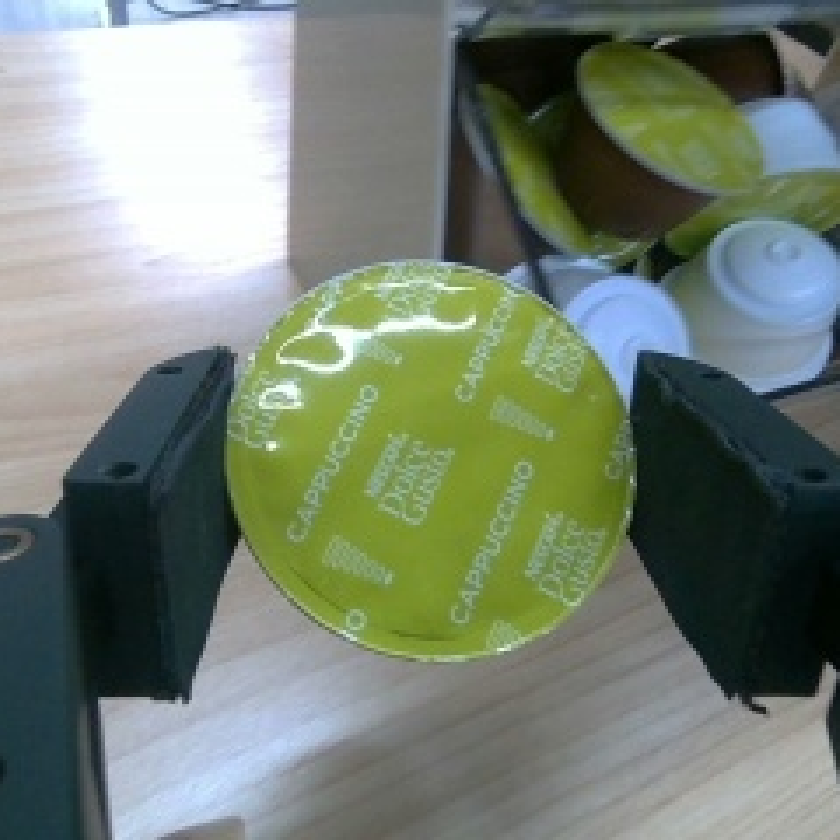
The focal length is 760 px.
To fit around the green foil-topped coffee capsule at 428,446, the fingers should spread 5 cm.
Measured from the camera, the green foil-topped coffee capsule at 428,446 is 9 cm away.
